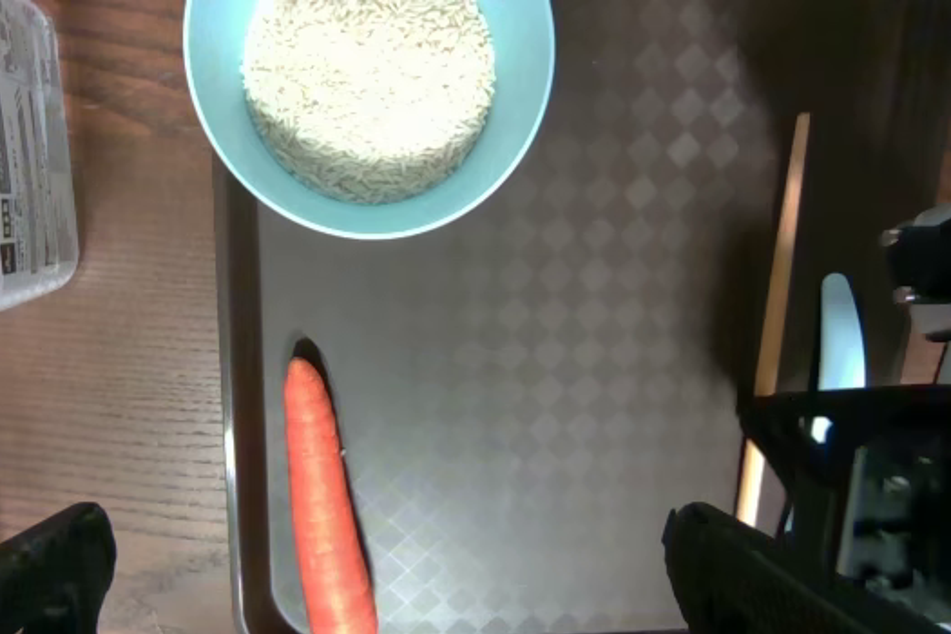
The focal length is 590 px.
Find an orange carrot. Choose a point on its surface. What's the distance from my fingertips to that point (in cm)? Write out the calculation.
Where the fingertips would meet: pixel (388, 534), depth ≈ 9.5 cm
Orange carrot: pixel (336, 573), depth ≈ 25.0 cm
Ahead = object depth − fingertip depth = 25.0 − 9.5 = 15.5 cm
Right of the fingertips ≈ -2.4 cm
Down from the fingertips ≈ 7.1 cm
Straight-line distance = √(ahead² + right² + down²) = √(15.5² + (-2.4)² + 7.1²) = 17.2 cm
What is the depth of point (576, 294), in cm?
25.8
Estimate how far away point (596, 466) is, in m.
0.275
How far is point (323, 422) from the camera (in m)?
0.246
